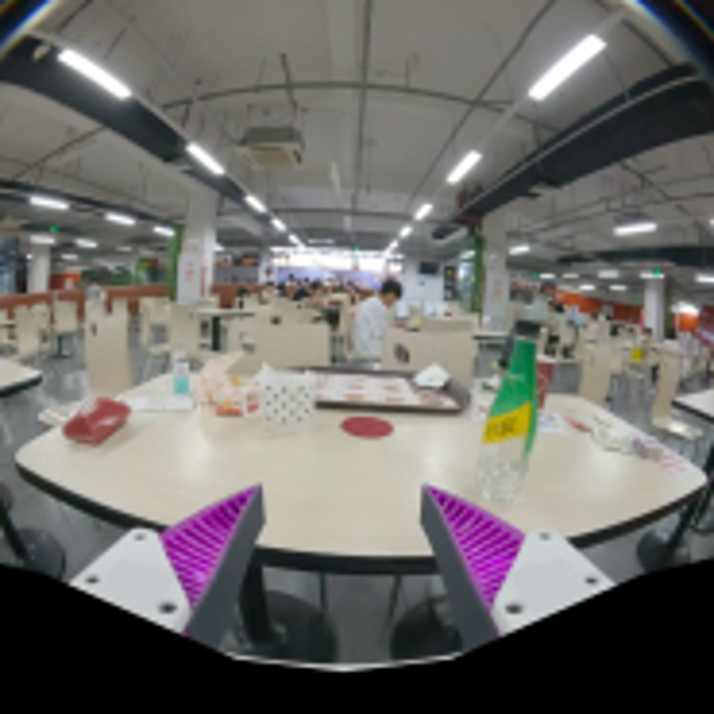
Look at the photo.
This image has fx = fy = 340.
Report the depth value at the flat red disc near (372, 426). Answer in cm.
55 centimetres
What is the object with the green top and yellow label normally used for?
Holding a drink
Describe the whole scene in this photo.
A two-fingered gripper with purple ribbed pads faces a pale table in a large indoor dining hall. The table holds a dark tray, a bottle, a red container and other meal leftovers. Behind it are rows of pale chairs and tables, with people seated in the background under long ceiling lights.
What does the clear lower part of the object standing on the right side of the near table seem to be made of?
Clear plastic
